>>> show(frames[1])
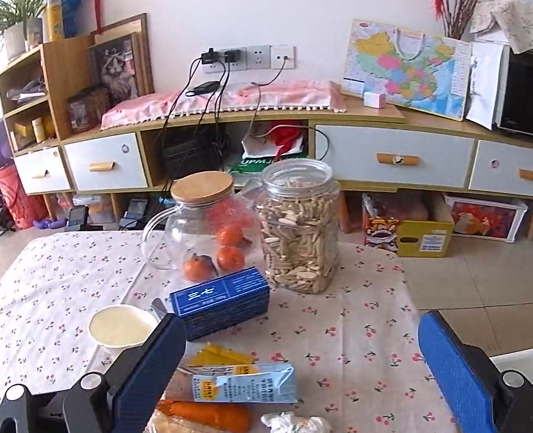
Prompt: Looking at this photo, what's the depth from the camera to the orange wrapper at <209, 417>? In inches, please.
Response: Around 9.0in

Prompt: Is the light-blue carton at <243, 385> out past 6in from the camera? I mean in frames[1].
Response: Yes

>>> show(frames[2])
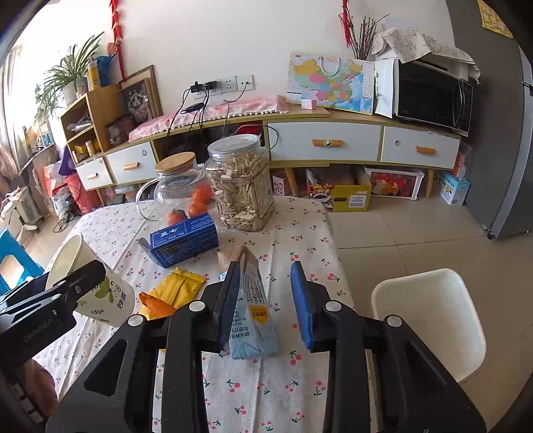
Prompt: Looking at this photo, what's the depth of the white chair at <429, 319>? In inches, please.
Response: Around 12.8in

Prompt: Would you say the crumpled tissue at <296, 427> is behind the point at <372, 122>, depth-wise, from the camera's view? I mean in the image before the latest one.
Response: No

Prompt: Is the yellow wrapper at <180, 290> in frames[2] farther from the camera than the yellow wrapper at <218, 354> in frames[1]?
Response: No

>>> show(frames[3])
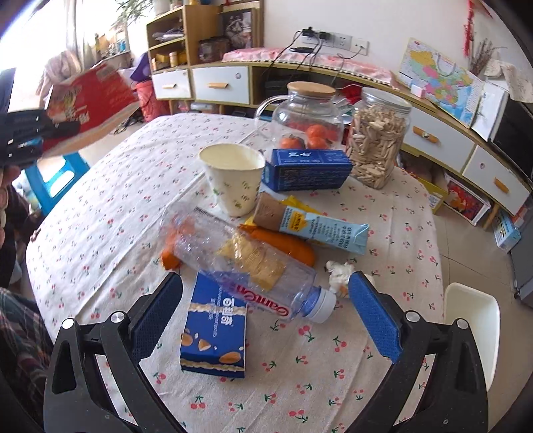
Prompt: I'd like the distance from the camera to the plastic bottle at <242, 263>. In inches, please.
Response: Around 6.8in

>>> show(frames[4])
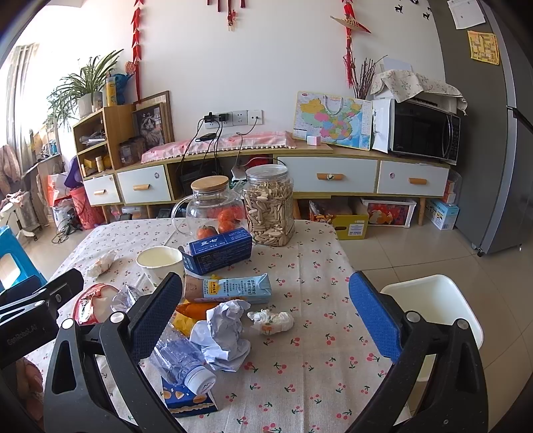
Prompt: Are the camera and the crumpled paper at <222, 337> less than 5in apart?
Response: No

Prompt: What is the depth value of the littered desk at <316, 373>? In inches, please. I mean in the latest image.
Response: Around 7.4in

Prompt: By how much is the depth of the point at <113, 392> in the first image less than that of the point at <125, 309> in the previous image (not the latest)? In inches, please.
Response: 4.4in

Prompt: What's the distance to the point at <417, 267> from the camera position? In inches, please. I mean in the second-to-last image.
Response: Around 8.6in

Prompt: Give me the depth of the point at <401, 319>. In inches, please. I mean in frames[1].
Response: Around 13.4in

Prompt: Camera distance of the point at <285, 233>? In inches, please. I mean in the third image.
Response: Around 8.0in

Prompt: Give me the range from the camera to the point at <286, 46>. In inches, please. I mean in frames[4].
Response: Around 32.9in

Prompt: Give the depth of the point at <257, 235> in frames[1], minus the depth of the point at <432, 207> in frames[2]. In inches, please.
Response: -15.7in

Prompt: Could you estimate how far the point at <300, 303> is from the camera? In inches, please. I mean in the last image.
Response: Around 11.4in

